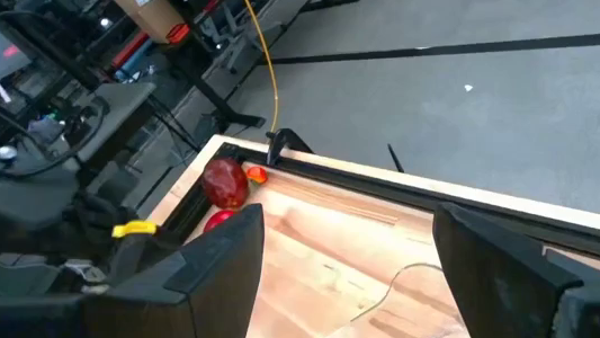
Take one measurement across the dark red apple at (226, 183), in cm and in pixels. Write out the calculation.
Actual span ≈ 7.4 cm
Edges: (203, 183), (247, 183)
Span in the image = 247 − 203 = 44 px
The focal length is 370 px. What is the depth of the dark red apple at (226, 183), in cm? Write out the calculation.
Depth = focal length × actual span ÷ span in the image = 370 × 7.4 ÷ 44 = 62.2 cm
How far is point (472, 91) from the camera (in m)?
1.72
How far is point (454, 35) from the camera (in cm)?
206.3
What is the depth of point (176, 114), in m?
3.37
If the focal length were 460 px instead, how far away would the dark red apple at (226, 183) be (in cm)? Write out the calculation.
Depth = focal length × actual span ÷ span in the image = 460 × 7.4 ÷ 44 = 77.4 cm
